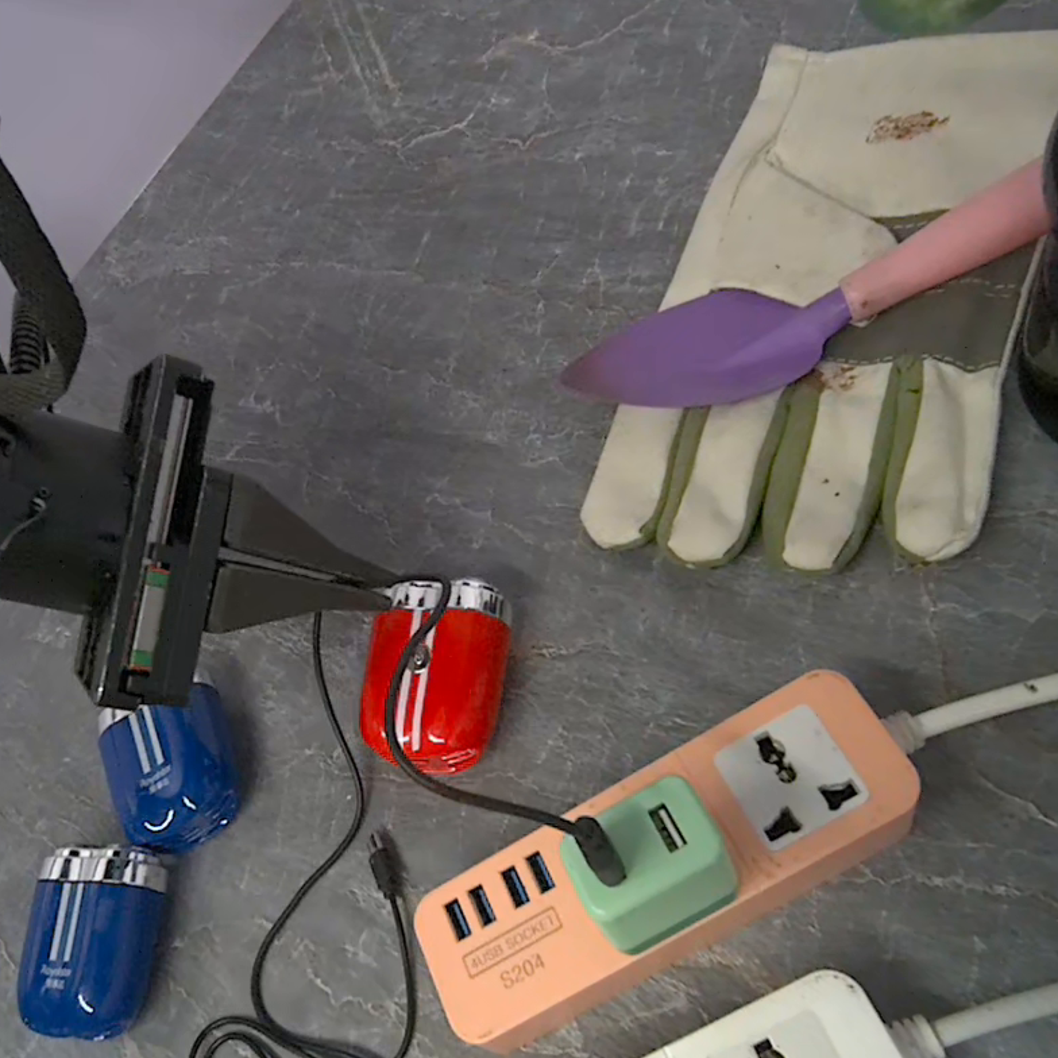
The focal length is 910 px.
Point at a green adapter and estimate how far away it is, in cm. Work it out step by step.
Pixel: (682, 876)
Edge pixels: (583, 905), (716, 828)
Apparent size = √((716 − 583)² + (905 − 828)²) = 154 px
Real size ≈ 4.0 cm
Depth = focal length × real size / apparent size = 910 × 4.0 / 154 = 23.6 cm
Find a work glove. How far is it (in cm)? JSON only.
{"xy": [889, 128], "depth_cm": 39.2}
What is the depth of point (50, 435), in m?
0.239
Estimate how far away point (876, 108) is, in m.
0.399
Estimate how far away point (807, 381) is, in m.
0.355
